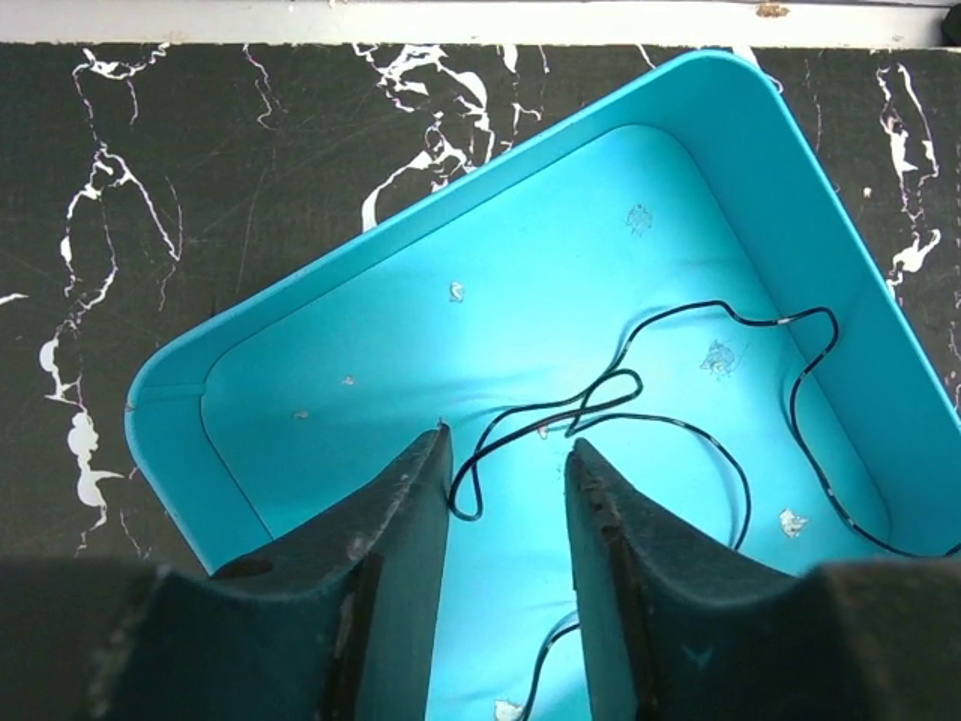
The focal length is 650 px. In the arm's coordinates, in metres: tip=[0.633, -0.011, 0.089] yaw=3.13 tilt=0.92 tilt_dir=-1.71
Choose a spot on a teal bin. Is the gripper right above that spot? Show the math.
Teal bin: pixel (659, 209)
Going straight down, the gripper lands at: (474, 427)
Offset right in the image ≈ 0.063 m
Offset up in the image ≈ 0.074 m
Image right, in the arm's axes = (cos(yaw), sin(yaw)) = (cos(3.13), sin(3.13)) = (-1.000, 0.012)
Image up, in the arm's axes = (-sin(yaw), cos(yaw)) = (-0.012, -1.000)
Move = offset right × image right + offset up × image up = 0.063 × (-1.000, 0.012) + 0.074 × (-0.012, -1.000) = (-0.064, -0.073) m
Target = tip + move = (0.633, -0.011) + (-0.064, -0.073) = (0.569, -0.084) m
Length of the move = √((-0.064)² + (-0.073)²) = 0.097 m
Lined up (within 0.02 m)? 0.097 ≥ 0.02, so no
